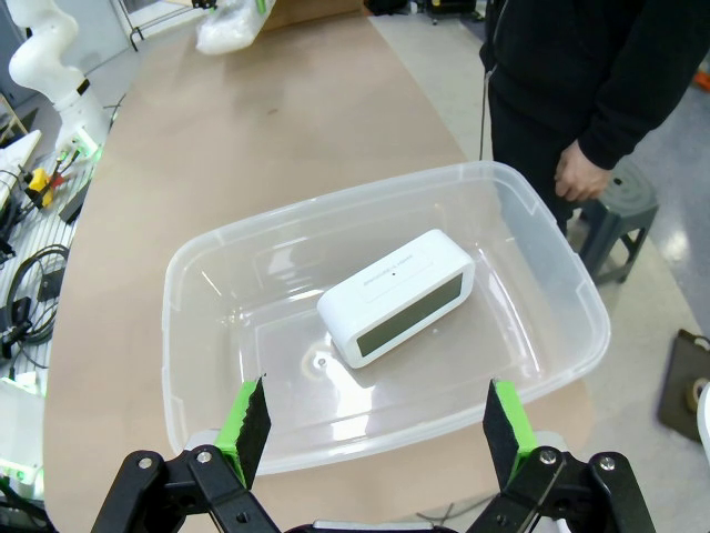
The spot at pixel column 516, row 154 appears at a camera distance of 664 mm.
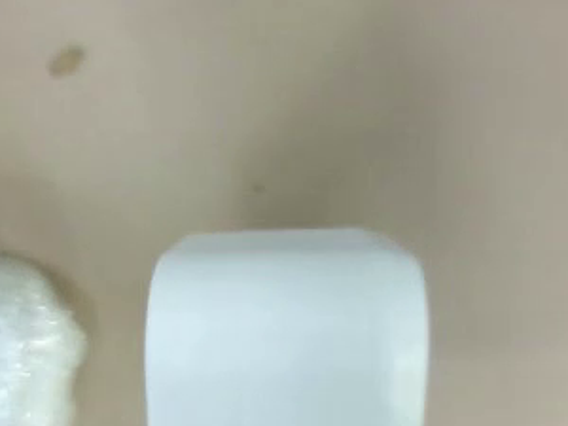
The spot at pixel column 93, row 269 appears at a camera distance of 294 mm.
